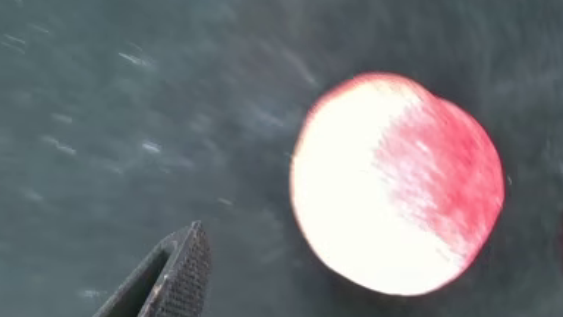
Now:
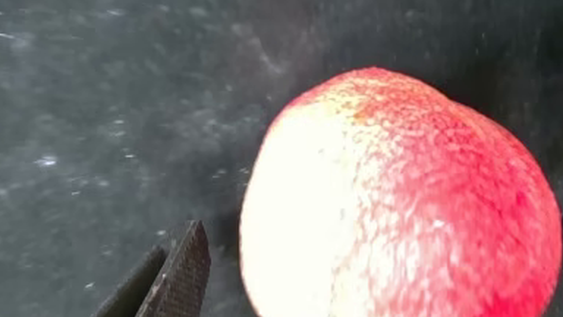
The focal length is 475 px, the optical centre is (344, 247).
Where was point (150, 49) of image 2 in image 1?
[231, 70]
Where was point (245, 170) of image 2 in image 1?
[288, 154]
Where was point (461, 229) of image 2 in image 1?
[433, 155]
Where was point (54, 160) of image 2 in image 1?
[157, 147]
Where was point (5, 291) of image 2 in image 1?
[106, 248]
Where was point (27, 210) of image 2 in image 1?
[132, 184]
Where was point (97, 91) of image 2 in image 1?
[193, 98]
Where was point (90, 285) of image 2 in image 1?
hidden
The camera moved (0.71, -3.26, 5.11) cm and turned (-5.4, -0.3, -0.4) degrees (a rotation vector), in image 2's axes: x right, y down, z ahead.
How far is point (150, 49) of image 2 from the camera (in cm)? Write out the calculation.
Match in image 1: (231, 70)
Lens distortion: small
Corrected for the turn = (231, 70) rotated by (5.4, 0.3, 0.4) degrees = (230, 16)
Disparity in x = 230 - 150 = 80 px
Pixels from centre = 230 - 344 = -114 px
Depth = (focal length * move right - pixels from centre * move ahead) / disparity = (475 * 0.71 - (-114) * 5.11) / 80 = (337.25 - (-582.54)) / 80 = 919.79 / 80 = 11.5 cm
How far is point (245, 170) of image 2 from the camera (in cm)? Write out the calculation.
Match in image 1: (288, 154)
Lens distortion: small
Corrected for the turn = (288, 154) rotated by (5.4, 0.3, 0.4) degrees = (290, 106)
Disparity in y = 106 - 170 = -64 px
Pixels from centre = 106 - 247 = -141 px
Depth = (focal length * move down - pixels from centre * move ahead) / disparity = (475 * (-3.26) - (-141) * 5.11) / (-64) = (-1548.5 - (-720.51)) / (-64) = -827.99 / (-64) = 12.9 cm
